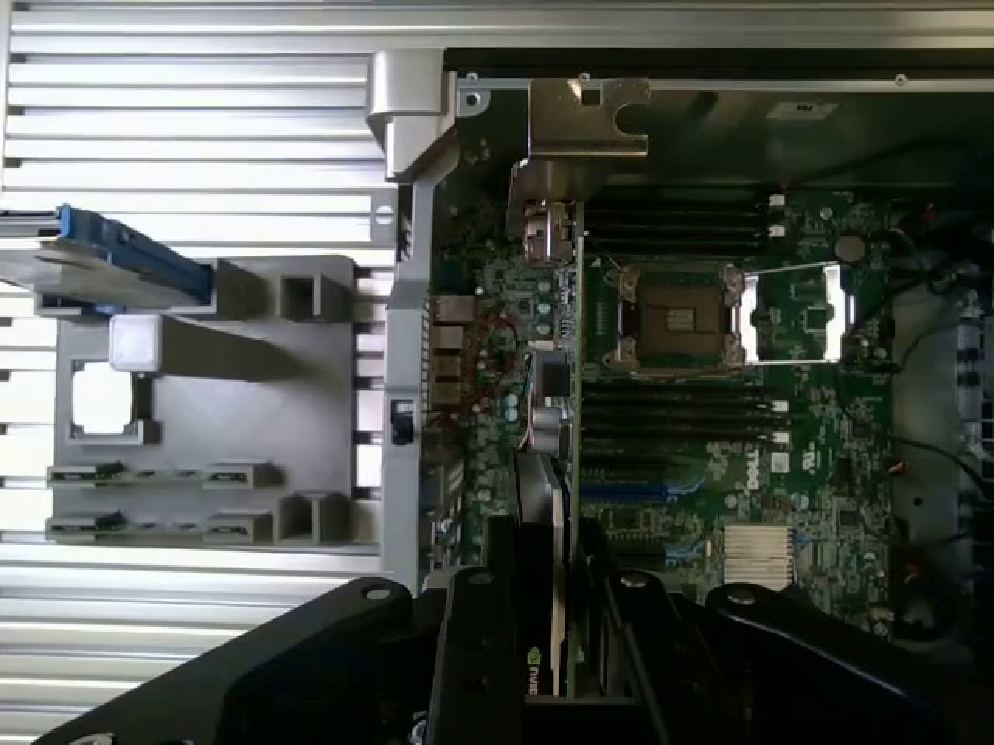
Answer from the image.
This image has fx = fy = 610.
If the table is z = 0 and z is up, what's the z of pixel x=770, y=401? About 0.017 meters
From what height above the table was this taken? About 0.427 meters
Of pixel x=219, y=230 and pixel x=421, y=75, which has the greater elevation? Pixel x=421, y=75
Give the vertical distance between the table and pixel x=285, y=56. About 0.000 meters
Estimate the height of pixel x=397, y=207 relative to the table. About 0.148 meters
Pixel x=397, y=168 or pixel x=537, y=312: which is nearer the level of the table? Pixel x=537, y=312
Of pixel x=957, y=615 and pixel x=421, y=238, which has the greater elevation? Pixel x=421, y=238
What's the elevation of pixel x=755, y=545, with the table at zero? About 0.018 meters
